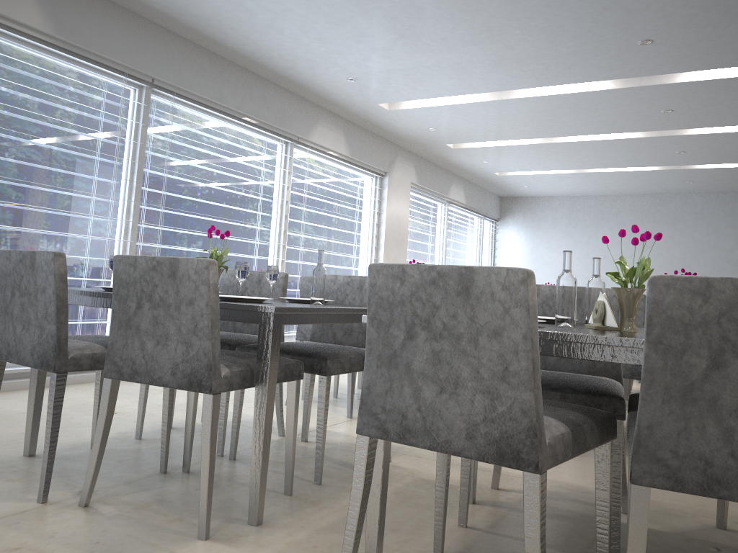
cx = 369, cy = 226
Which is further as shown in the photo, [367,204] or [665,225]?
[665,225]

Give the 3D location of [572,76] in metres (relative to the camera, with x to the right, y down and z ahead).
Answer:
(1.63, -1.20, 5.10)

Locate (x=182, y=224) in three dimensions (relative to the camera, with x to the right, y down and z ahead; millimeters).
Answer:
(-1462, -17, 5002)

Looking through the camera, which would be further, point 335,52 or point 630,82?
point 630,82

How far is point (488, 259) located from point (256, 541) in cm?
987

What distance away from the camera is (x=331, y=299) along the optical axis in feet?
9.35

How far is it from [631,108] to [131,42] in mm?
4280

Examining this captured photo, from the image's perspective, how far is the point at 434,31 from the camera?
439 cm

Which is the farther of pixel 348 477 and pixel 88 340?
pixel 348 477

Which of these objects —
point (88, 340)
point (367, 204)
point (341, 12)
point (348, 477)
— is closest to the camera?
point (88, 340)

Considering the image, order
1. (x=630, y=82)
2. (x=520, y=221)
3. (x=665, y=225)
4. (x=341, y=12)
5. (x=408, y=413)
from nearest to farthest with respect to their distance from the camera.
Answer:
1. (x=408, y=413)
2. (x=341, y=12)
3. (x=630, y=82)
4. (x=665, y=225)
5. (x=520, y=221)

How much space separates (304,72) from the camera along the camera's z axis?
212 inches

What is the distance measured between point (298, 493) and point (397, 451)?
751mm

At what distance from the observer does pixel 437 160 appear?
28.3 ft

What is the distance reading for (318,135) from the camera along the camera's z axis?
20.8ft

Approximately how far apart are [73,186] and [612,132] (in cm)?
516

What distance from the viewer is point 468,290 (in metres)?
1.27

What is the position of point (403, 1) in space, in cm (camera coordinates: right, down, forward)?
(21, -140, 397)

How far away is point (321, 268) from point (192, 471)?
88cm

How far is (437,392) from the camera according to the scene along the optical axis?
1302 millimetres

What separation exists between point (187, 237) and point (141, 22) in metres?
1.63

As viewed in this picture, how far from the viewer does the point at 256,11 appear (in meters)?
4.25

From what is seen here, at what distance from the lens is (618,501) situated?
1.77m
